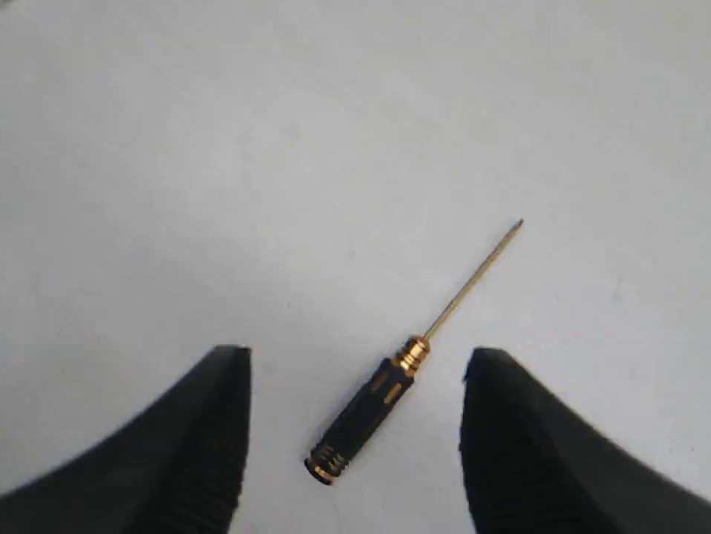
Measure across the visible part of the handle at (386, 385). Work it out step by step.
Physical size ≈ 17.5 cm
Edges: (313, 476), (520, 220)
Size in pixels = √((520 − 313)² + (476 − 220)²) = 329 px
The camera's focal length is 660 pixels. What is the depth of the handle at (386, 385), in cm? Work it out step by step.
Distance = focal length × physical size / size in pixels = 660 × 17.5 / 329 = 35.1 cm
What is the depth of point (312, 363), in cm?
36.0
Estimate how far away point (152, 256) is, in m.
0.379
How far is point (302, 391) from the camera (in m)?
0.357
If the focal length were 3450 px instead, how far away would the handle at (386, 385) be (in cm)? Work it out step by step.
Distance = focal length × physical size / size in pixels = 3450 × 17.5 / 329 = 183.5 cm
